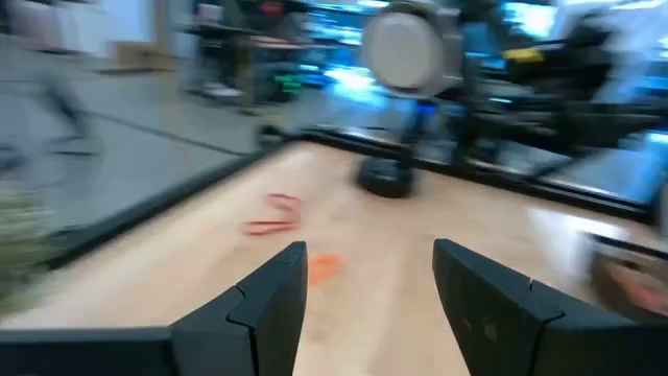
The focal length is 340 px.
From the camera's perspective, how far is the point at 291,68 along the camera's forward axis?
480.8 centimetres

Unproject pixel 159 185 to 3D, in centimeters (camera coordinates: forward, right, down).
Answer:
(239.6, -126.6, -4.7)

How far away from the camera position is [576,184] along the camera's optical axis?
2.449ft

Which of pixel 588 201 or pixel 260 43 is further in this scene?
pixel 260 43

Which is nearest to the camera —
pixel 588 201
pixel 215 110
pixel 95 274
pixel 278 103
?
pixel 95 274

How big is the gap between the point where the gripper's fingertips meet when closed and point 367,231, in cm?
35.8

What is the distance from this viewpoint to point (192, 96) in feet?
16.012

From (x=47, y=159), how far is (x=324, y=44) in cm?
351.7

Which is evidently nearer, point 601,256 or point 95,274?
point 95,274

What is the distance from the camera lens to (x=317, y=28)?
4.624 m

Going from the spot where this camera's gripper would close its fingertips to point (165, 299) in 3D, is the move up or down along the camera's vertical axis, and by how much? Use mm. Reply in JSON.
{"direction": "down", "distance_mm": 77}

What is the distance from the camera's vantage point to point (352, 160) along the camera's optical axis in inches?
28.68

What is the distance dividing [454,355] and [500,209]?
0.382m

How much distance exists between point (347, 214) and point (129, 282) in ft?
0.937

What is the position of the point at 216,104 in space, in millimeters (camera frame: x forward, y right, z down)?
(4734, -1689, -1222)

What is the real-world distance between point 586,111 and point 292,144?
0.529 metres

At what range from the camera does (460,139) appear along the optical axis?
712 mm

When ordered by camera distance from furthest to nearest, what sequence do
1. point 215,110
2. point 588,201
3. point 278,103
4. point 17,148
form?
point 278,103 → point 215,110 → point 17,148 → point 588,201

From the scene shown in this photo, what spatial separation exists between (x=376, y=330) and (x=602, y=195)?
2.177ft

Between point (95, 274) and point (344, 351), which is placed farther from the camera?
point (95, 274)

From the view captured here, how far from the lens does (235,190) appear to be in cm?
51.6

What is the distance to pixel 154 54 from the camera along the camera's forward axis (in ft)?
16.292

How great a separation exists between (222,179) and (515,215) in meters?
0.500

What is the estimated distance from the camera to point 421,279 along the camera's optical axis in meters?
0.382

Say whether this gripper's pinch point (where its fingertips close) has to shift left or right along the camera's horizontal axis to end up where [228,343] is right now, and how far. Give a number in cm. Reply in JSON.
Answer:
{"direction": "left", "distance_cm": 2.6}

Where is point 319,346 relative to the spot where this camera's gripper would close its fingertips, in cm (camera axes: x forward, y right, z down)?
(16.9, -2.4, 10.8)

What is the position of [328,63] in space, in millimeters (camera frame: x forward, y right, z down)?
(4886, -124, -1864)
